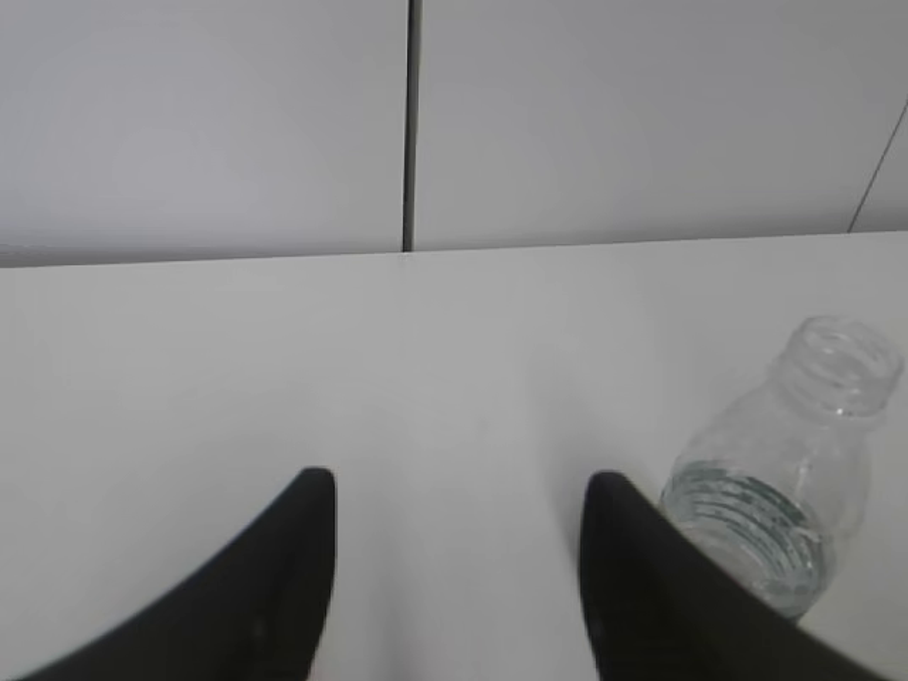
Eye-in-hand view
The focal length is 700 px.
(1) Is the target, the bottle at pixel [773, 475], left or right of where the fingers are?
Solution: right
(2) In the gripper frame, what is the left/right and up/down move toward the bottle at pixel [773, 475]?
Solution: 9.5 centimetres right, then 4.9 centimetres down
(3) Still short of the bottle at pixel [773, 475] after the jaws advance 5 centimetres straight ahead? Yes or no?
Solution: yes
